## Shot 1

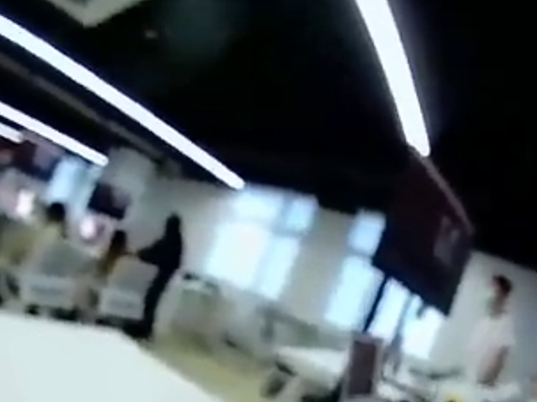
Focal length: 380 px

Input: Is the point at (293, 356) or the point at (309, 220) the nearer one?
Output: The point at (293, 356)
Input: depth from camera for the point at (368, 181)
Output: 4.65 m
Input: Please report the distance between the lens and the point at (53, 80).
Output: 4.32 m
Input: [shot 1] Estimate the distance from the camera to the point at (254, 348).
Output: 4.22 m
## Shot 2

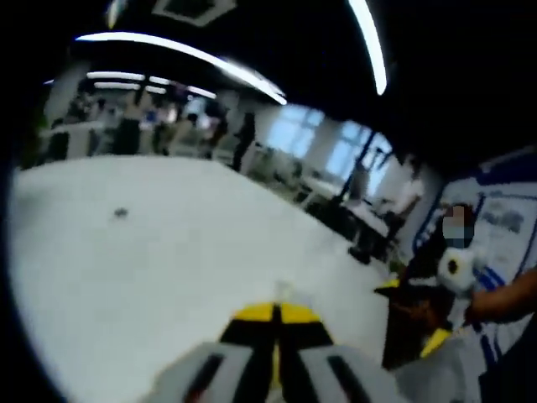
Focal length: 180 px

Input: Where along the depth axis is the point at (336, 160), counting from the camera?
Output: 3.83 m
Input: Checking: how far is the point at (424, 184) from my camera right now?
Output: 2.86 m
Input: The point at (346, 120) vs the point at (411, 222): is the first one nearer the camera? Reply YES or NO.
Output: NO
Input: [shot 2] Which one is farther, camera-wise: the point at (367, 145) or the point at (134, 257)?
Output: The point at (367, 145)
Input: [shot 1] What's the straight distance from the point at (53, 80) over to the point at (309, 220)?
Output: 4.04 m
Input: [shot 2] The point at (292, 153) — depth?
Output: 4.31 m
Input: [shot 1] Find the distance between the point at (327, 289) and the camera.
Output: 4.37 m
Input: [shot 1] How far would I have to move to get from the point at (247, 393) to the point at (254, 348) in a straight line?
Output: 1.19 m
